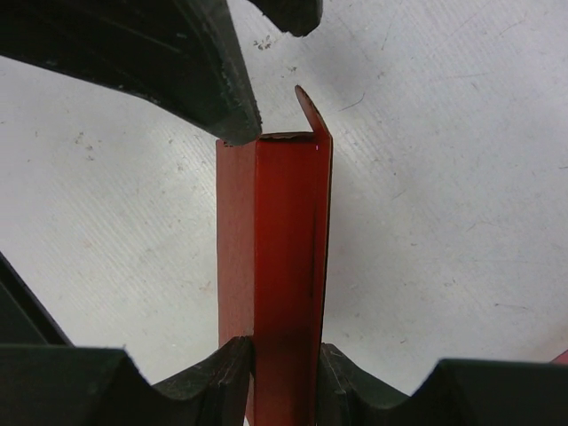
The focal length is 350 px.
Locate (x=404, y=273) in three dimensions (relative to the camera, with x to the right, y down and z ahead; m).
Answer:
(0.083, 0.042, 0.238)

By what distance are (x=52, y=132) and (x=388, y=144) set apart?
9.51 inches

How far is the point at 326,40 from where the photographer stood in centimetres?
22.6

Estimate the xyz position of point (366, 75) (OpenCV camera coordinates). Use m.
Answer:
(0.055, -0.088, 0.226)

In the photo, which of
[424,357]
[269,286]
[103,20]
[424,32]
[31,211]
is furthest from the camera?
[31,211]

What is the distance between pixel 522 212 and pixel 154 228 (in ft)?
0.82

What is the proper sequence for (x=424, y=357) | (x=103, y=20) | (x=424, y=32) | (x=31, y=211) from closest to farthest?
1. (x=103, y=20)
2. (x=424, y=32)
3. (x=424, y=357)
4. (x=31, y=211)

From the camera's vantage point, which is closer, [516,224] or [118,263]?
[516,224]

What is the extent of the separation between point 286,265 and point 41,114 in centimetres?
24.1

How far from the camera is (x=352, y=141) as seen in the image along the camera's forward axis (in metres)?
0.23

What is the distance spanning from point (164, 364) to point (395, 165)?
225 mm

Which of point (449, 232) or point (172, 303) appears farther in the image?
point (172, 303)

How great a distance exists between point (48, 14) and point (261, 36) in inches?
7.22

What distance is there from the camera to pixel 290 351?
128 mm

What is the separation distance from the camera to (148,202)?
0.25m

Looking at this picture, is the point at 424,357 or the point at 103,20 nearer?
the point at 103,20

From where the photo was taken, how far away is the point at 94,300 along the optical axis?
10.55 inches

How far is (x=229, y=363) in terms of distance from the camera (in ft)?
0.34

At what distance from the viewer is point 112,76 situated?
80 millimetres

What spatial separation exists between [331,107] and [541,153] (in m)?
0.14

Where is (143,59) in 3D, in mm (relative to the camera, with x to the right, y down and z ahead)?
(-30, -33, 76)

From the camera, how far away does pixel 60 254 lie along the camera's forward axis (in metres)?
0.27

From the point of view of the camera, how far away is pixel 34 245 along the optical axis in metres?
0.27
